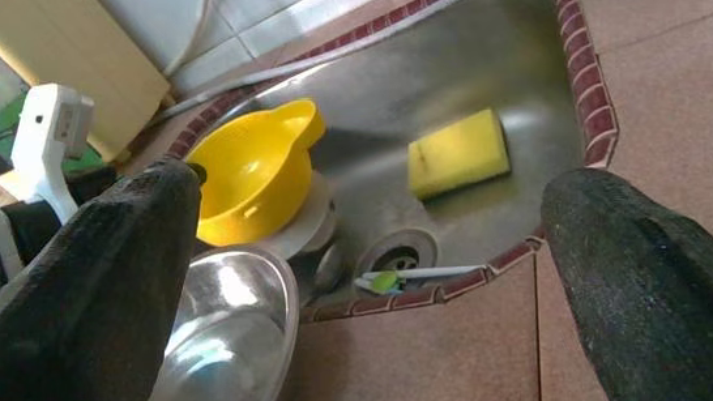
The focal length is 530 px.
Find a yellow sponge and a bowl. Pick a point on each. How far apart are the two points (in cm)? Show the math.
Yellow sponge: at (464, 154), depth ≈ 50.2 cm
Bowl: at (255, 158), depth ≈ 41.4 cm
Gap across the image ≈ 18.6 cm
Depth gap = 50.2 - 41.4 = 8.8 cm
Straight-line distance = √(gap across the image² + depth gap²) = √(18.6² + 8.8²) = 20.6 cm
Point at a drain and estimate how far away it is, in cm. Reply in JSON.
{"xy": [402, 250], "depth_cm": 49.9}
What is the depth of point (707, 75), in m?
0.22
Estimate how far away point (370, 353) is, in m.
0.21
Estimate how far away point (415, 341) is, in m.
0.20
